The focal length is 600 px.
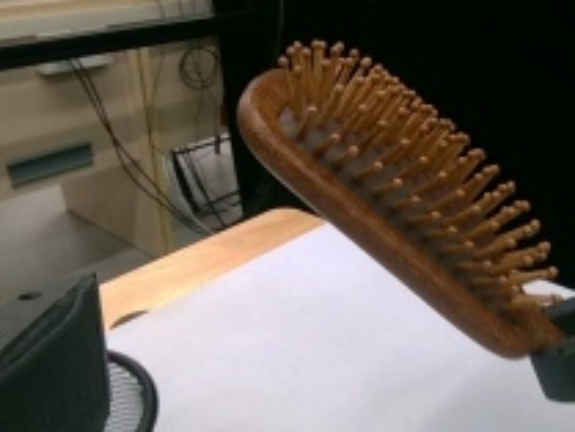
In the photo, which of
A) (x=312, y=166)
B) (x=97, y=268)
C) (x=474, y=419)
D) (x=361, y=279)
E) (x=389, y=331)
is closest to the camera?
(x=312, y=166)

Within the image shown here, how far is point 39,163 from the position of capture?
1474 millimetres

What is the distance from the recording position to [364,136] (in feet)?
0.620

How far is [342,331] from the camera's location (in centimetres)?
44.1

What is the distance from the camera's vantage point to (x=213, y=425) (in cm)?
36.0

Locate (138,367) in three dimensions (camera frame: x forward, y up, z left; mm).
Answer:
(258, -66, 64)

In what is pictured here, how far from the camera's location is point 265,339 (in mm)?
436

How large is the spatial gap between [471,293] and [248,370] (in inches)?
9.72

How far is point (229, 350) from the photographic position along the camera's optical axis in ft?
1.392

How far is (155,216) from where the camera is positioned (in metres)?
1.742

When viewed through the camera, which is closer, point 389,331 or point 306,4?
point 389,331

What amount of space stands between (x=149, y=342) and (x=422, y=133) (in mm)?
306

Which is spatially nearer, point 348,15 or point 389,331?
point 389,331

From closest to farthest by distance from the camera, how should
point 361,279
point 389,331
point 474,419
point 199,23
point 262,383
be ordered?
1. point 474,419
2. point 262,383
3. point 389,331
4. point 361,279
5. point 199,23

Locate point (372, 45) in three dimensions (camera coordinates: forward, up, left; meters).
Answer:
(1.497, 0.420, -0.213)

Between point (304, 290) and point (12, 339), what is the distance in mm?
426

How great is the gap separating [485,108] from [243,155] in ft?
1.952

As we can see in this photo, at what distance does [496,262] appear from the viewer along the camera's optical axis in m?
0.192

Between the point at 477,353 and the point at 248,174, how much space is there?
1189 mm

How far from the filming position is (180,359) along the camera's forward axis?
41.8 centimetres

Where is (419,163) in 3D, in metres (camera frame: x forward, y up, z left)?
(0.191, 0.017, -0.043)

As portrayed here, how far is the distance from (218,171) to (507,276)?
73.48 inches

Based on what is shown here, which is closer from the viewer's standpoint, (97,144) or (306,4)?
(306,4)
